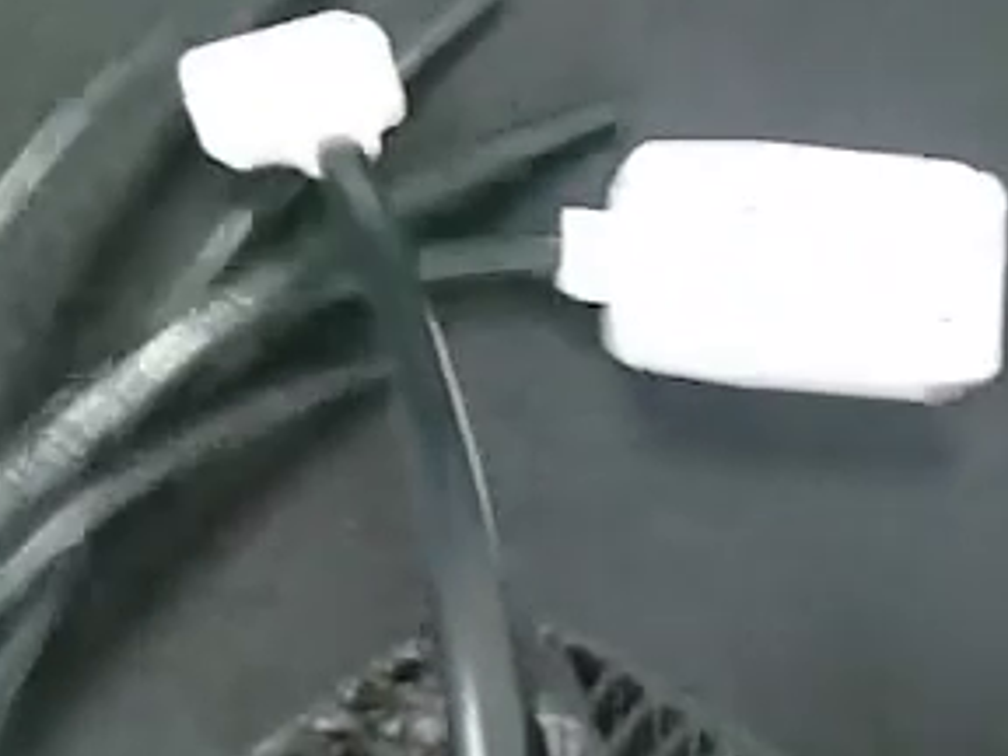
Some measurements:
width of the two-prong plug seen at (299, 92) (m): 0.026
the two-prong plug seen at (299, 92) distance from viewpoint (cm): 18.9
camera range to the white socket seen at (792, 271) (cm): 20.5
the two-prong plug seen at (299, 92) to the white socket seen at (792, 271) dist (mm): 65
